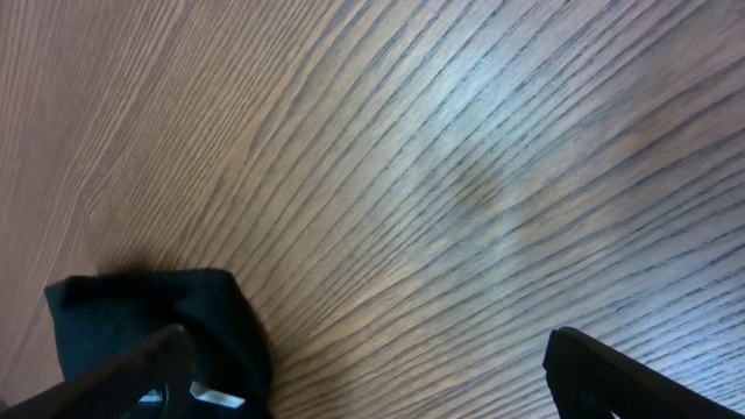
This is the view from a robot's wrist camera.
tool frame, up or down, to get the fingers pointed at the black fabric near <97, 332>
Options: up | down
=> down
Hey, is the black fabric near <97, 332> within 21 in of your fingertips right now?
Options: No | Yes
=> Yes
